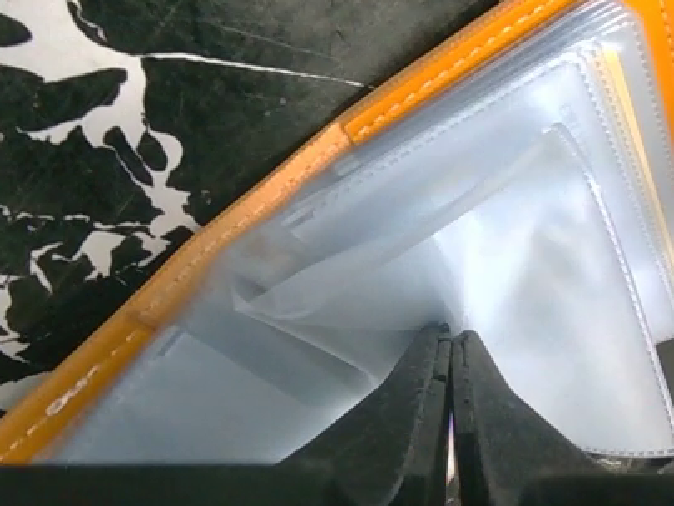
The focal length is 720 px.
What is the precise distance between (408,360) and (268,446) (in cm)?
3.4

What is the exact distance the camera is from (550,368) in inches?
5.91

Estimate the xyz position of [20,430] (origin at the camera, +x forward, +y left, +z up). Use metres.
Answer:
(0.117, 0.047, -0.027)

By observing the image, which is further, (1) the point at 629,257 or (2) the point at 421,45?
(1) the point at 629,257

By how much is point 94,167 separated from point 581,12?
0.242 ft

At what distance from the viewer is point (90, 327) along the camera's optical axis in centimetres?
12.1

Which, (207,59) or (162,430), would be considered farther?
(162,430)

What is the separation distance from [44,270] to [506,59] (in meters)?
0.075

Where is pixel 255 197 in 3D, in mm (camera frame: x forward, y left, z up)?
(113, 12, 8)

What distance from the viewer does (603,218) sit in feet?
0.416

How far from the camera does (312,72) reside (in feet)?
0.347

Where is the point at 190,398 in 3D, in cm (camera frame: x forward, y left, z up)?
(12.1, 2.3, -2.3)

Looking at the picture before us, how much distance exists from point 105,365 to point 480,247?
0.063m

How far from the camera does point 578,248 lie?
131 mm

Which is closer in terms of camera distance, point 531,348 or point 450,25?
point 450,25

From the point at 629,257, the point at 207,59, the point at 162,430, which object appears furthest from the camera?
the point at 629,257

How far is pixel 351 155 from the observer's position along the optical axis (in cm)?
11.3

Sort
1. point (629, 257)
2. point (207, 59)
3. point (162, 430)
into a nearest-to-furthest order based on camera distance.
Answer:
point (207, 59) < point (162, 430) < point (629, 257)

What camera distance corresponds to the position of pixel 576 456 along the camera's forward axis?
0.254ft

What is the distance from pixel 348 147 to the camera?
0.113 m

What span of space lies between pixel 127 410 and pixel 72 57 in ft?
0.173

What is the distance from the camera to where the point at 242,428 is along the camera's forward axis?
0.129 m

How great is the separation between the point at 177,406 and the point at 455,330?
51 millimetres
